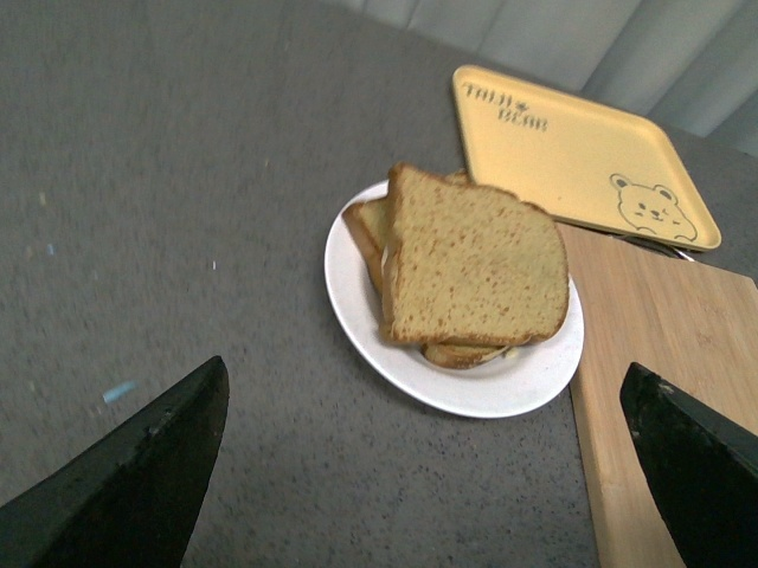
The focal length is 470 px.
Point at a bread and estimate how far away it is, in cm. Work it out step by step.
Location: (475, 275)
Edges: (473, 344), (478, 186)
Span in the image = sqrt((478 - 473)**2 + (344 - 186)**2) = 158 px
Physical span ~ 10.8 cm
Distance = focal length * physical span / span in the image = 470 * 10.8 / 158 = 32.1 cm
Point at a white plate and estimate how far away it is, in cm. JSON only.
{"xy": [512, 385], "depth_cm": 31.2}
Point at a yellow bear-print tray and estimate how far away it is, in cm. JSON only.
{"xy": [604, 170], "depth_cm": 55.7}
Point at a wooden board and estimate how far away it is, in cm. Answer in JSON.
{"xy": [675, 316], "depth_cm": 42.2}
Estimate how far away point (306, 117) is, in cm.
44.7
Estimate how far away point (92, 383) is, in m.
0.258
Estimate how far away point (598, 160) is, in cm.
56.8
